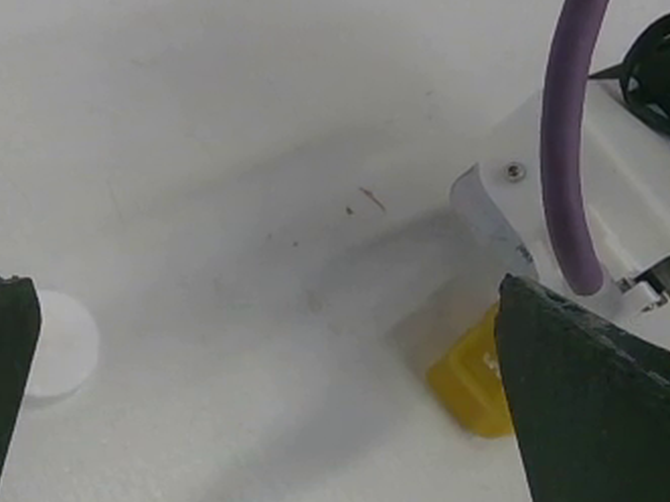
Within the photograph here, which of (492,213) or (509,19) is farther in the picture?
(509,19)

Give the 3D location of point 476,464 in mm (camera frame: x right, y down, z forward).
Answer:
(56, 85, 332)

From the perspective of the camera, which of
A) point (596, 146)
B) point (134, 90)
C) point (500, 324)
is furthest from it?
point (134, 90)

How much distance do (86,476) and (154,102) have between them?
162 mm

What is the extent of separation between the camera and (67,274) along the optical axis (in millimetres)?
287

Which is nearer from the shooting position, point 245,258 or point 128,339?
point 128,339

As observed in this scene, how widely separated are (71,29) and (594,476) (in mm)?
304

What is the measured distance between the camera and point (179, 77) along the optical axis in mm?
354

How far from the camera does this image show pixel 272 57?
0.386 metres

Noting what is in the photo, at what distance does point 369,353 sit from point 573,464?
0.218 m

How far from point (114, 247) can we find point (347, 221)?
10.9cm

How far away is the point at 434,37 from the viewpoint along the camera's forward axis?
450mm

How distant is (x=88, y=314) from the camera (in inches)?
11.18

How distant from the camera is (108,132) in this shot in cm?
32.4

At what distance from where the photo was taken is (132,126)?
33.0cm

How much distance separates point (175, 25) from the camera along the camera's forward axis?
14.45 inches

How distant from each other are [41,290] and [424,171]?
0.198 meters

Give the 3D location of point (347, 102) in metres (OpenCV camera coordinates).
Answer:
(0.006, -0.074, 0.395)

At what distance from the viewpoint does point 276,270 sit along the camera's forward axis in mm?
330

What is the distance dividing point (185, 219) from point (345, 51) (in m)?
0.145

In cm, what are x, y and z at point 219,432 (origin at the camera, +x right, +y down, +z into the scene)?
(-4.2, 6.5, 28.8)

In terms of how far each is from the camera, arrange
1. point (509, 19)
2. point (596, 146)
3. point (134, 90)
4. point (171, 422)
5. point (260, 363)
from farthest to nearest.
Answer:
point (509, 19) → point (134, 90) → point (260, 363) → point (171, 422) → point (596, 146)

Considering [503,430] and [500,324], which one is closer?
[500,324]
